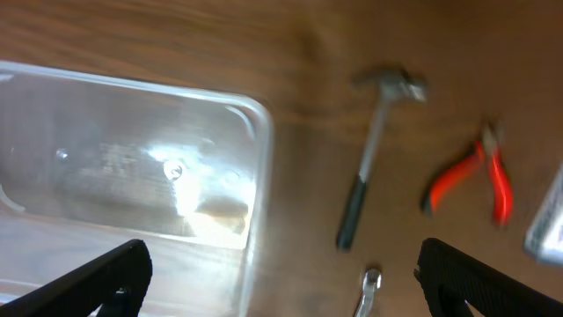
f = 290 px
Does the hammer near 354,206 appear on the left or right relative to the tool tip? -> Right.
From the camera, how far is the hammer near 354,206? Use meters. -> ~0.286 metres.
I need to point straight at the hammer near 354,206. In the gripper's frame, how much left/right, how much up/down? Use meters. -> 0.075 metres to the right and 0.092 metres down.
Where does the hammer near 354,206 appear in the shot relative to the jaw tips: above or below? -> Above.
